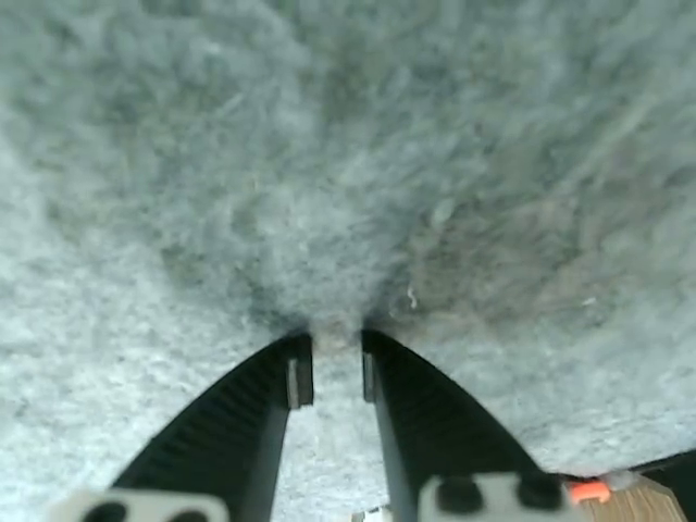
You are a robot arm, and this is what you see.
Guess how far the spot at [100, 464] is from the lens. Reply in plain English.
Answer:
The camera sees the spot at [100, 464] at a depth of 22.1 cm.
Say which is nearer to the lens: the spot at [129, 505] or the spot at [11, 462]. Reply in plain English.
Answer:
Between the spot at [129, 505] and the spot at [11, 462], the one more in the foreground is the spot at [129, 505].
Please report the distance between the lens and the spot at [62, 487]. Reply in plain English.
Answer:
The spot at [62, 487] lies at roughly 24.0 cm from the camera.
